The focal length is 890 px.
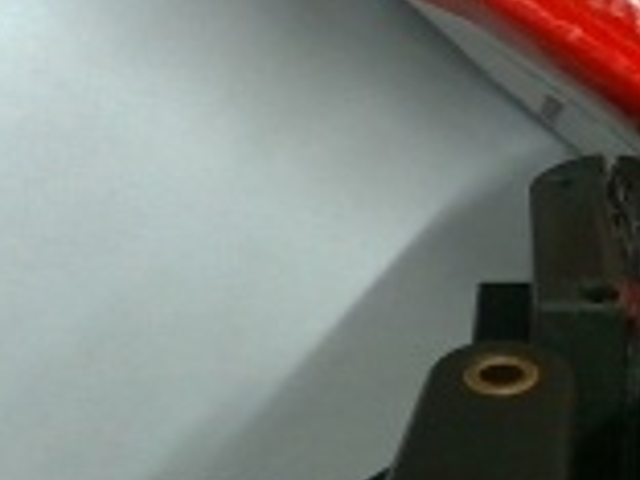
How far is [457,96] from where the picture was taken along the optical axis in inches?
4.67

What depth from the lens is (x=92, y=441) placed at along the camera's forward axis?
10.9 cm

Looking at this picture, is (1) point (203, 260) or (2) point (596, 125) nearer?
(2) point (596, 125)

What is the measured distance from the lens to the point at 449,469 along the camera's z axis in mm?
61

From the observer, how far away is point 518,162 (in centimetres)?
11.5

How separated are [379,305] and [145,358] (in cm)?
2.7

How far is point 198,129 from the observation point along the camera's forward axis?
4.64 inches

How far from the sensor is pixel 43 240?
11.5 centimetres

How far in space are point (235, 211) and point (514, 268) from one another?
3.5 cm

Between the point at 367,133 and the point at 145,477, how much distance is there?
48 millimetres

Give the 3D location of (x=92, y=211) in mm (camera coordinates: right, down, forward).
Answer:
(-26, -4, 116)

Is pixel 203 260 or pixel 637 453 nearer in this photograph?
pixel 637 453

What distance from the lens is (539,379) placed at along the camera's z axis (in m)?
0.069

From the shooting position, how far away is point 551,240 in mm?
82

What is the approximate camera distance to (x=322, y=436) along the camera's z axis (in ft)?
0.353

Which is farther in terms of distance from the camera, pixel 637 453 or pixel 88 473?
pixel 88 473

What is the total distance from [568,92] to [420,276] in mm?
33

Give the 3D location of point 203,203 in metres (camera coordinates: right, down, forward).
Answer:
(-0.014, -0.005, 0.115)

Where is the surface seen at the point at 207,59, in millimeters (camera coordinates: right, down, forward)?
(-14, -23, 120)
